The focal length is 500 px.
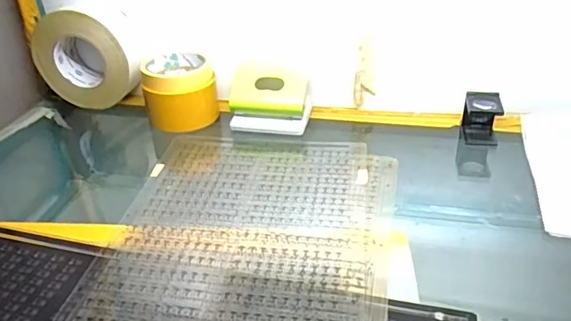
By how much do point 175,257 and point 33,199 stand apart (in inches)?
22.15

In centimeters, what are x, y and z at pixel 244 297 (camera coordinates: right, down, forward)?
(-3.3, 11.2, 41.3)

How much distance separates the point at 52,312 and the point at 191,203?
6.66 inches

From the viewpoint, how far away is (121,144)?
91.1 centimetres

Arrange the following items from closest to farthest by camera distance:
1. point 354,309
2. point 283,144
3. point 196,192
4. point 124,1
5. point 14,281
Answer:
point 354,309 → point 14,281 → point 196,192 → point 283,144 → point 124,1

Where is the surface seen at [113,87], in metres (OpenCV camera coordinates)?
(-0.241, -0.102, 0.707)

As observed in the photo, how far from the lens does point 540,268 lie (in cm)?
66.3

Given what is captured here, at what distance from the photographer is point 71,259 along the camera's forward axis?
0.464 meters

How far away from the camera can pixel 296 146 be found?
0.629 m

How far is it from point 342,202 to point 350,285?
0.386 feet

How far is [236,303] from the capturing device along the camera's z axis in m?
0.408

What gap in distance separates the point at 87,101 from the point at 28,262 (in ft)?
1.039

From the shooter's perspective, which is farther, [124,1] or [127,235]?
[124,1]

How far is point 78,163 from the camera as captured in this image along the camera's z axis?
86.3 centimetres

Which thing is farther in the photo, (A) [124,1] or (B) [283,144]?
(A) [124,1]

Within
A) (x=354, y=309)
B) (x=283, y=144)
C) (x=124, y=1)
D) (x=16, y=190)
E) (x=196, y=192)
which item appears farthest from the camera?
(x=16, y=190)

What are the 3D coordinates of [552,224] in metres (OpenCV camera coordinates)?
(0.255, 0.061, 0.480)

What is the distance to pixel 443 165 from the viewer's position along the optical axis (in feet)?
2.520

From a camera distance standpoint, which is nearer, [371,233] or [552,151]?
[371,233]

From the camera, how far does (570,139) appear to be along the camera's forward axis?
59.6cm

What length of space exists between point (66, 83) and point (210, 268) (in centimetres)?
41.9

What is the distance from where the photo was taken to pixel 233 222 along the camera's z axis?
19.63 inches

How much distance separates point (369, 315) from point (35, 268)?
0.983 feet
